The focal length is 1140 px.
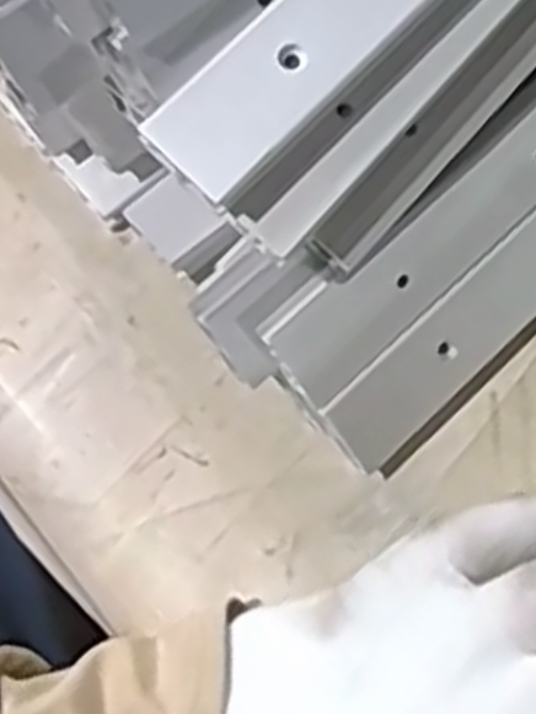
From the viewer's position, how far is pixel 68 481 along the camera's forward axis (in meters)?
0.357

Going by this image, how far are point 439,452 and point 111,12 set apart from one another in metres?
0.166

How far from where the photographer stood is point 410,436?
1.149 feet

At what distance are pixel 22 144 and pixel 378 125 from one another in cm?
13.6

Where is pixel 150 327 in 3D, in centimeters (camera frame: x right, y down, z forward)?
(-3.7, -1.0, 36.4)

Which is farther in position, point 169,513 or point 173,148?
point 169,513

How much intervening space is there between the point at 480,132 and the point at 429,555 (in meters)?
0.119

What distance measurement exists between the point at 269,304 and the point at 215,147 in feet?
0.176

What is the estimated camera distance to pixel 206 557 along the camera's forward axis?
1.147ft

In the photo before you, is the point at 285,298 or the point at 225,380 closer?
the point at 285,298

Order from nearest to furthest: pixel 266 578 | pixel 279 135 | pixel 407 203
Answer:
pixel 279 135, pixel 407 203, pixel 266 578

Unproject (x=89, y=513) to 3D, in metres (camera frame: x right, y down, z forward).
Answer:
(-0.054, 0.046, 0.354)

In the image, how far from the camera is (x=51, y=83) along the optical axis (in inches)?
11.99

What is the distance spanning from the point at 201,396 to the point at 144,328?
0.094 ft

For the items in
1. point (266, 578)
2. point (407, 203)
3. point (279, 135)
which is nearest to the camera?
point (279, 135)

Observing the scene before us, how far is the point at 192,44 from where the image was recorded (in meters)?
0.292

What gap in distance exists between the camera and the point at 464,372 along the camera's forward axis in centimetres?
35.2

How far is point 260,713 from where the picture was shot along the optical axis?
0.301 metres

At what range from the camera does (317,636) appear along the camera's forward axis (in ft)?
1.014

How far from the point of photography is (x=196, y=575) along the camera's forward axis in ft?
1.143

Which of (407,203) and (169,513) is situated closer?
(407,203)

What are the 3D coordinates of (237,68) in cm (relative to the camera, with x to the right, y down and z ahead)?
(-0.8, -7.5, 28.8)

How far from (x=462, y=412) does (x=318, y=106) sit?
0.384ft
